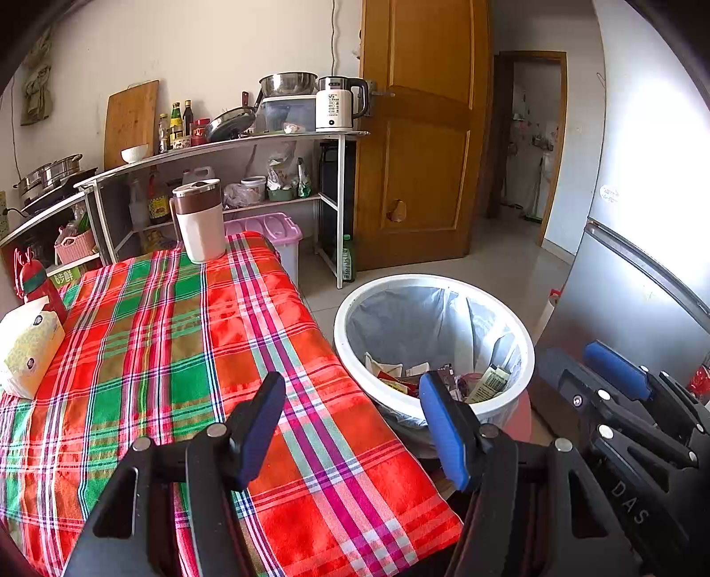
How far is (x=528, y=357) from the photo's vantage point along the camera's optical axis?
0.257 metres

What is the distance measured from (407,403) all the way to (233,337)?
0.193m

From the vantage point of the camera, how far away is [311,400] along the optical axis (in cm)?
22.4

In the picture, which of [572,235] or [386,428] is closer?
[386,428]

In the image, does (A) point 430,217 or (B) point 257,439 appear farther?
(A) point 430,217

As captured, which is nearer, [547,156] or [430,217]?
[430,217]

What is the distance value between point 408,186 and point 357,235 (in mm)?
365

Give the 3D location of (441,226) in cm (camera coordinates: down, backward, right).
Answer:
(-45.6, -146.7, 52.0)

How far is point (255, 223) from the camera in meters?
1.137

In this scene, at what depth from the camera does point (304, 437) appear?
0.634 ft

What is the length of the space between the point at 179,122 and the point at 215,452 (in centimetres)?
144.4

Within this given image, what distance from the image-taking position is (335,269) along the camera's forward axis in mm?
1350

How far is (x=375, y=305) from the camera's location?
0.379 m

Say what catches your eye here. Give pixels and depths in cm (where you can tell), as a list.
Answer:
- tissue box [29, 351]
- red bottle [38, 284]
- bench [187, 337]: 27.3 cm
- lidded jug [200, 222]: 38.2 cm

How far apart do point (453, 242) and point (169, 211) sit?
1.579 metres

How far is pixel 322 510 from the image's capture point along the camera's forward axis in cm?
14.6

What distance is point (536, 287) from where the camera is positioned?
144.1 centimetres

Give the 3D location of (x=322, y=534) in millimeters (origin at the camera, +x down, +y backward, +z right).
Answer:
(149, -131, -19)
